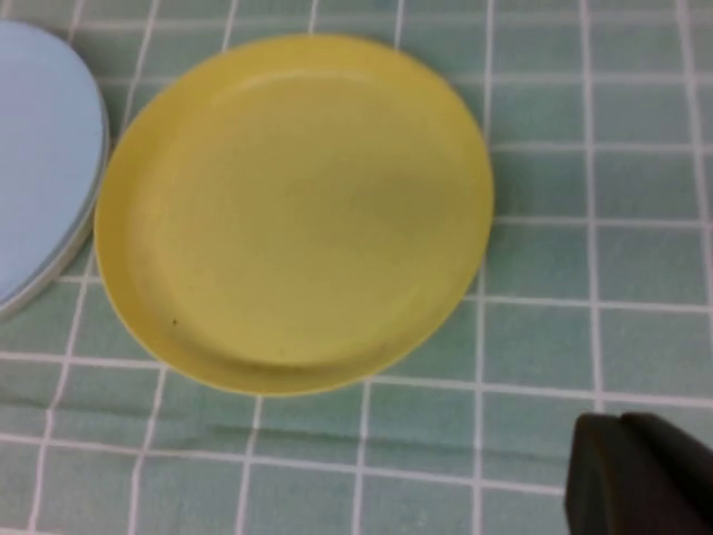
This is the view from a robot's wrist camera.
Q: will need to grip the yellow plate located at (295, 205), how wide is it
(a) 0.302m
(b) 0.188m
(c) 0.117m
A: b
